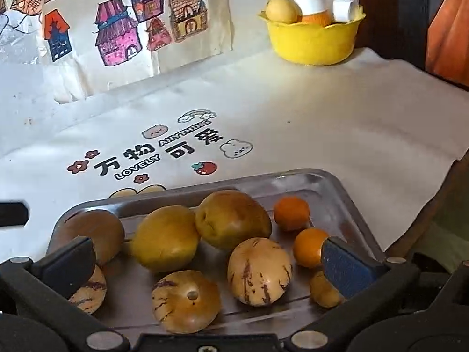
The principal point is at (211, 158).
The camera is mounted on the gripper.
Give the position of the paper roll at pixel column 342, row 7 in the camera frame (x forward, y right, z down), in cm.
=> 60.6, 26.4, -29.1
